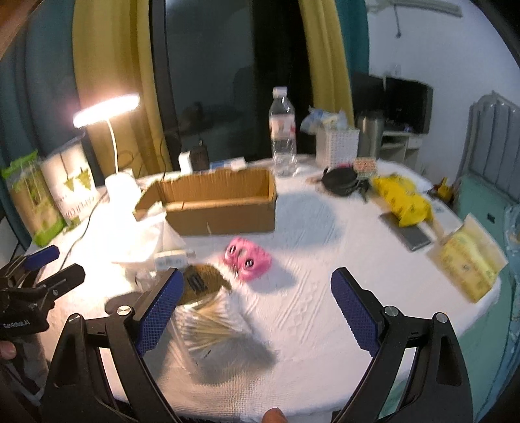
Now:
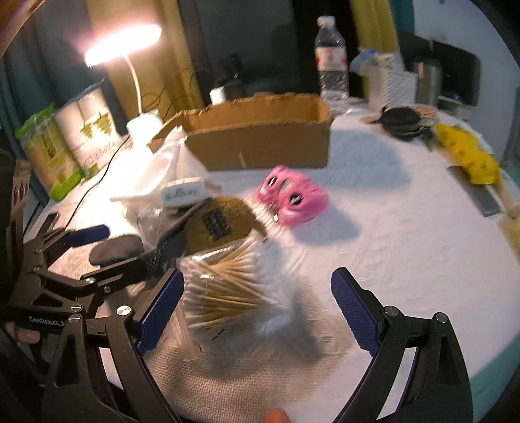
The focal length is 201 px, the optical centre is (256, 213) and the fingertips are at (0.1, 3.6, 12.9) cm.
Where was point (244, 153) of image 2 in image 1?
[210, 223]
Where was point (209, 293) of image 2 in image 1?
[199, 328]
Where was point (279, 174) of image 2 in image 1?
[237, 244]
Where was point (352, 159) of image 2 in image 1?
[295, 221]
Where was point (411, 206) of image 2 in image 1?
[341, 256]
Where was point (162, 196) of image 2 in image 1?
[155, 263]
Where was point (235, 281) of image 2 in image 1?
[215, 319]
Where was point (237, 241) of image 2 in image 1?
[212, 294]
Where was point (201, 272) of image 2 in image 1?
[192, 315]
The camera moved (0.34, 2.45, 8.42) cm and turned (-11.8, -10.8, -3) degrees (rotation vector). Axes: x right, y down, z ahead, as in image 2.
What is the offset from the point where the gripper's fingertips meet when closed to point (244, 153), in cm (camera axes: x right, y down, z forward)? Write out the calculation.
In image 1: (210, 223)
Lens distortion: too large to triangulate
Depth ~ 24.4 cm
Right of the camera ~ -1.5 cm
Down from the camera ~ -7.5 cm
Offset = (right, down, depth) - fingertips = (-1.5, -7.5, 24.4) - (0.1, 3.6, 12.9) = (-1.6, -11.1, 11.5) cm
If I closed now, would that point be between the fingertips? no
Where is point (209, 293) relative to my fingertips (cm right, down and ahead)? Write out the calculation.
In image 1: (199, 328)
Lens distortion: too large to triangulate
Depth ~ 12.5 cm
Right of the camera ~ -3.1 cm
Down from the camera ~ 5.4 cm
Offset = (right, down, depth) - fingertips = (-3.1, 5.4, 12.5) - (0.1, 3.6, 12.9) = (-3.2, 1.8, -0.4) cm
If I closed now, would that point be between the fingertips? maybe
